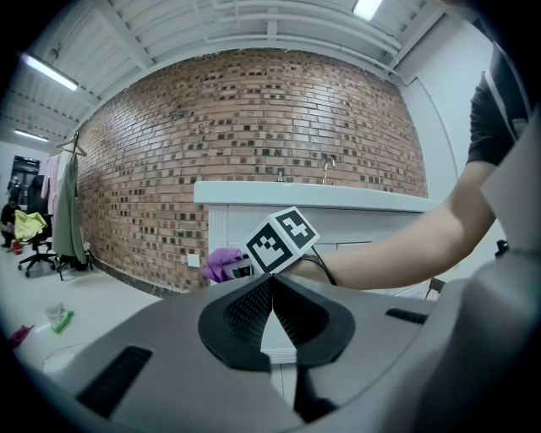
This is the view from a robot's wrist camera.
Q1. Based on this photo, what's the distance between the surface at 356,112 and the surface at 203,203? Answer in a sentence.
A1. I get 130.6 cm.

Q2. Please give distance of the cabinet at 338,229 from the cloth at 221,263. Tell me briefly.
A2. 29.6 cm or so.

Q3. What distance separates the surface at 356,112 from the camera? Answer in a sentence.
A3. That's 78.2 cm.

